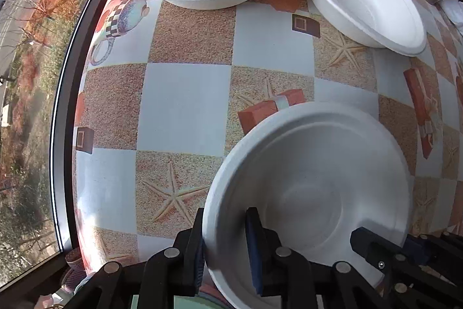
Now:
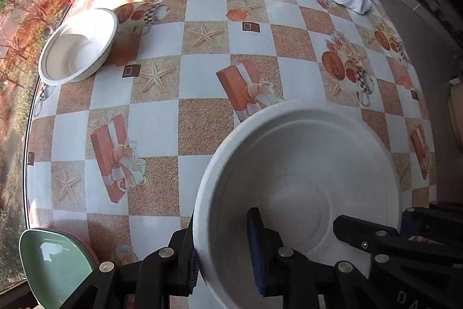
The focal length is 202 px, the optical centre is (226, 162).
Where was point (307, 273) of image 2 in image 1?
on the gripper
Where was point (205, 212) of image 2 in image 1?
moved
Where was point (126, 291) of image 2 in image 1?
on the gripper
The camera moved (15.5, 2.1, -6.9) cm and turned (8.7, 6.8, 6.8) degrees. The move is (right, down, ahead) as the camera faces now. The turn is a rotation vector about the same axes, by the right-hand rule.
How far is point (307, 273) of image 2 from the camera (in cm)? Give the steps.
Same point in image 1: it moves with the camera, so can't triangulate
Depth by eye ≈ 6.1 cm
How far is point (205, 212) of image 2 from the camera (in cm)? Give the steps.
Same point in image 1: it moved, so can't triangulate
Depth by eye ≈ 9.4 cm
